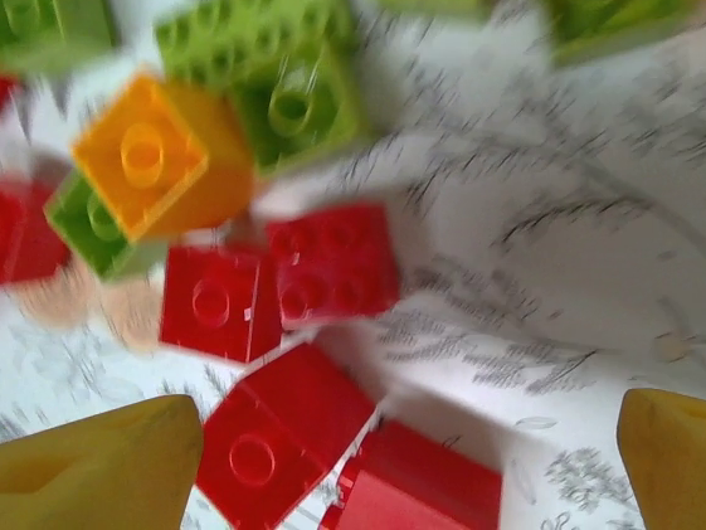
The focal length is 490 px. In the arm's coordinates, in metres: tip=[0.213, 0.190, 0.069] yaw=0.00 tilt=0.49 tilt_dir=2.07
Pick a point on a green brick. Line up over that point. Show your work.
Green brick: at (77, 214)
Going straight down, the gripper lands at: (455, 342)
Gap right in the image ≈ -0.117 m
Gap up in the image ≈ 0.041 m
Image right, in the arm's axes = (cos(yaw), sin(yaw)) = (cos(0.00), sin(0.00)) = (1.000, 0.000)
Image up, in the arm's axes = (-sin(yaw), cos(yaw)) = (0.000, 1.000)
Move = gap right × image right + gap up × image up = -0.117 × (1.000, 0.000) + 0.041 × (0.000, 1.000) = (-0.117, 0.041) m
New position = tip + move = (0.213, 0.190) + (-0.117, 0.041) = (0.096, 0.231) m
Length of the move = √((-0.117)² + 0.041²) = 0.124 m
Lined up already (within 0.02 m)? 0.124 ≥ 0.02, so no
